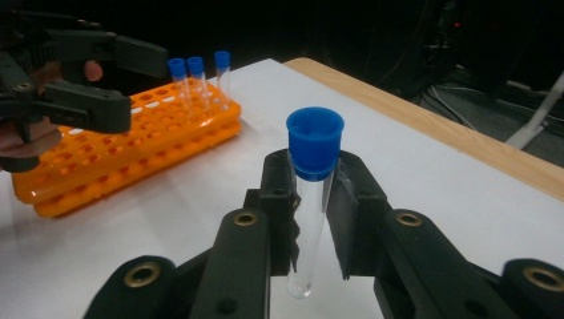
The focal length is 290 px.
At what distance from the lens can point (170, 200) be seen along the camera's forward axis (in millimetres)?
317

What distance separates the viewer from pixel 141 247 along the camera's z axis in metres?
0.273

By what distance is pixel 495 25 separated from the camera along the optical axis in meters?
1.487

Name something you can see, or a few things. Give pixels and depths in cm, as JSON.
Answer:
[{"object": "orange rack", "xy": [125, 142], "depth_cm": 31.6}, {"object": "tube", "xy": [310, 200], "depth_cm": 8.0}]

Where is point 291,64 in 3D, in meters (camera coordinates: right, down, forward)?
(0.023, -0.206, 0.630)

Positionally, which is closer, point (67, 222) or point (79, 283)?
point (79, 283)

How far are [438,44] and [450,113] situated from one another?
0.401m

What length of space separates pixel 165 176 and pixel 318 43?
4.626ft

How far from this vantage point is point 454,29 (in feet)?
5.762

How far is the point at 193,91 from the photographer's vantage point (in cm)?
40.5

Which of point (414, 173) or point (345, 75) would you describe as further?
point (345, 75)

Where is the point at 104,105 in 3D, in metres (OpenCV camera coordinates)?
(-0.094, -0.028, 0.152)

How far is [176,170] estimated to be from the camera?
352mm

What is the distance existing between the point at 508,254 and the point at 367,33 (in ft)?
4.467

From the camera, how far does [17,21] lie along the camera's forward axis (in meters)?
0.187

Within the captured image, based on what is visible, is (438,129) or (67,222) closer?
(67,222)

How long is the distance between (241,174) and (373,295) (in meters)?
0.190

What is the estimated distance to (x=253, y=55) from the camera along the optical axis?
1397 millimetres
